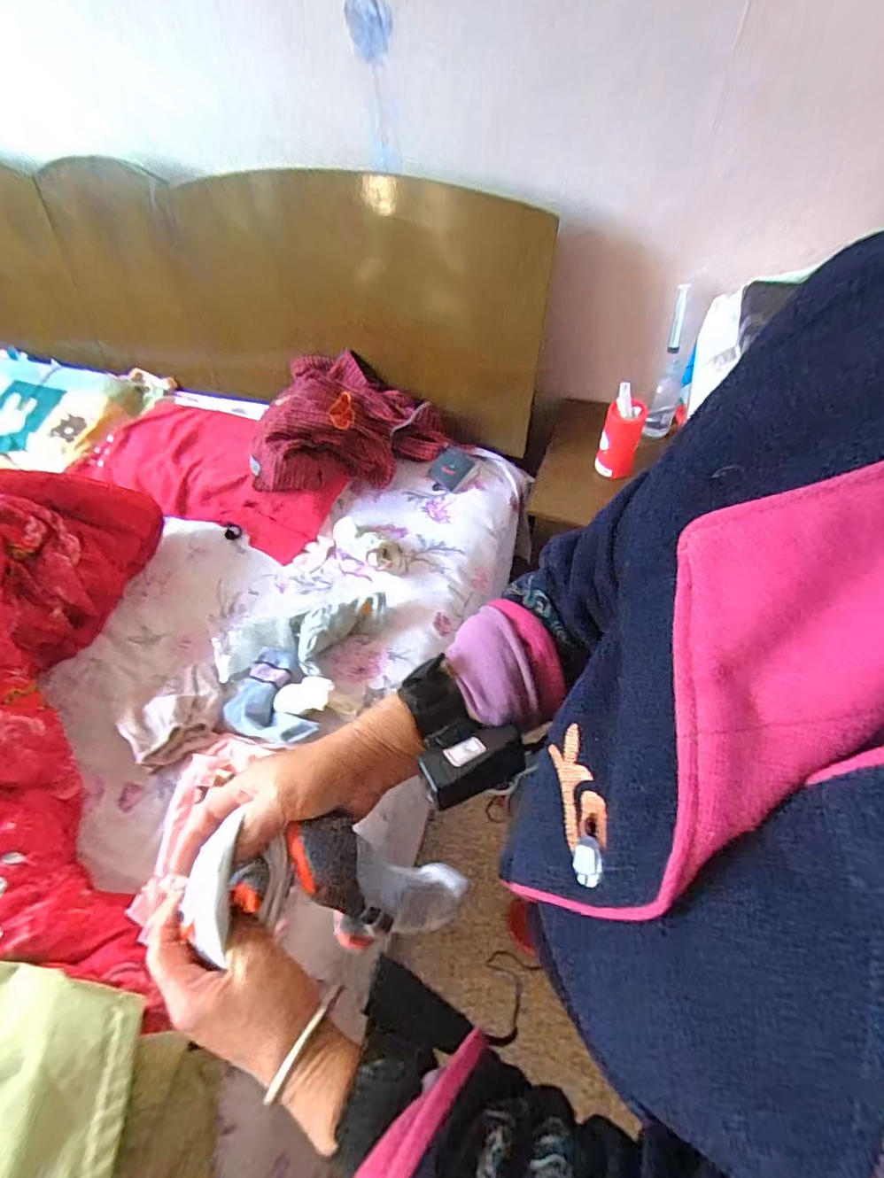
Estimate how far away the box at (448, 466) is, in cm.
108.9
